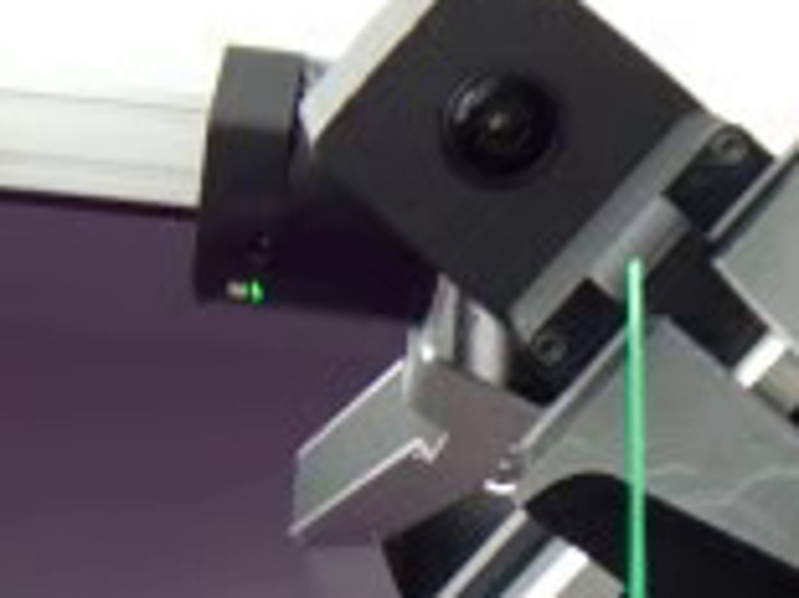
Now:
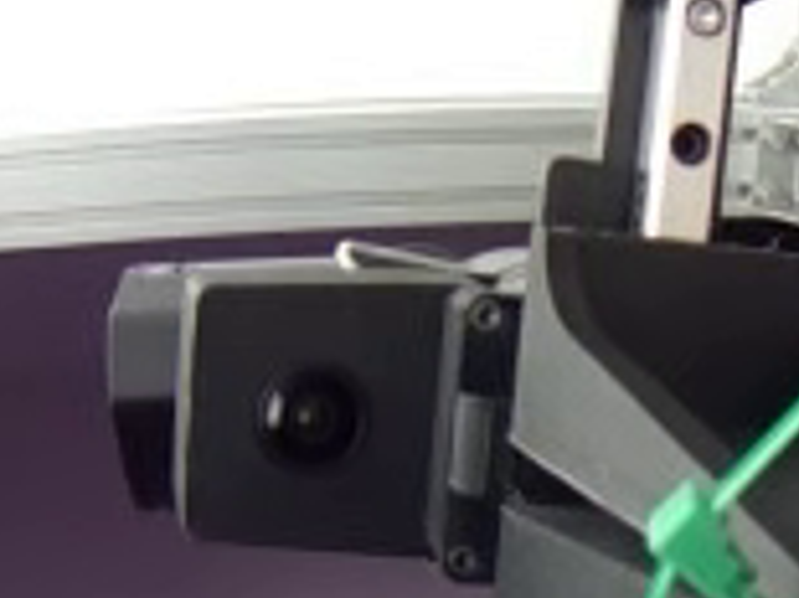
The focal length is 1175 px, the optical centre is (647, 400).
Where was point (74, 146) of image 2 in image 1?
[147, 103]
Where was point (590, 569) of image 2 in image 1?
moved
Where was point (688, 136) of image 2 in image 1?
moved
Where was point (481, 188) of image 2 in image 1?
hidden
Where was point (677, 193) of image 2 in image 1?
moved
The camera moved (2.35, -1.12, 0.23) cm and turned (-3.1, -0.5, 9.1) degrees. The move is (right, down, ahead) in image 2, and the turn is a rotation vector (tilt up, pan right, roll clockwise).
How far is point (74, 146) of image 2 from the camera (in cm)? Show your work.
Match in image 1: (147, 103)
Lens distortion: too large to triangulate
Estimated depth ≈ 65.9 cm
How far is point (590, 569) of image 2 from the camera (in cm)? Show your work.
Match in image 1: it moved, so can't triangulate
Estimated depth ≈ 14.2 cm
